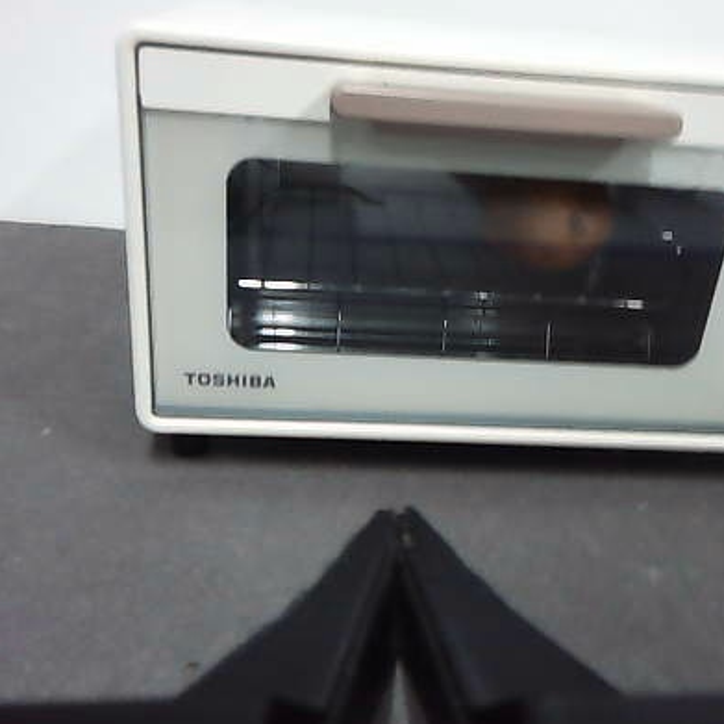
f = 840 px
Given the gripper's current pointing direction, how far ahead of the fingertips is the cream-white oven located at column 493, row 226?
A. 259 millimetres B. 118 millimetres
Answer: A.
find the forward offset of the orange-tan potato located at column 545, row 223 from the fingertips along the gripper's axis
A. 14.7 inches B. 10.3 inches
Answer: B.
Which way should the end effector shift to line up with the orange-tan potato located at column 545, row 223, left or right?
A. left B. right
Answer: B.
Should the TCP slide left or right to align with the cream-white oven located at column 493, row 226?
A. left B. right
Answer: B.
